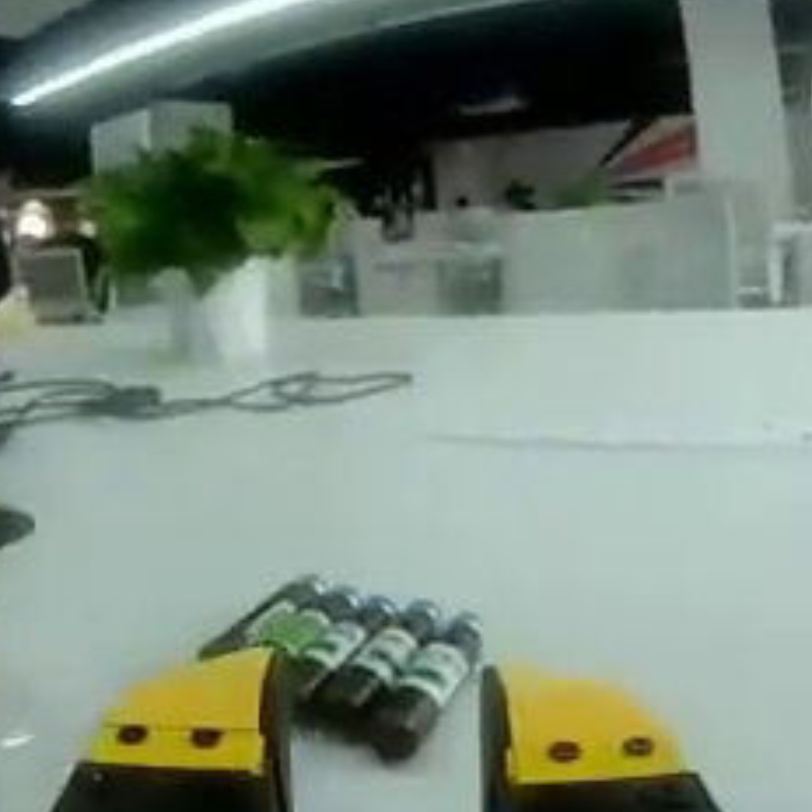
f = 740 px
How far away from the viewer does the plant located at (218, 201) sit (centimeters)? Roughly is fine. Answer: Approx. 91 centimeters
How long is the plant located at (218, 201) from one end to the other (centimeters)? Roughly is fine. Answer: Approx. 29 centimeters
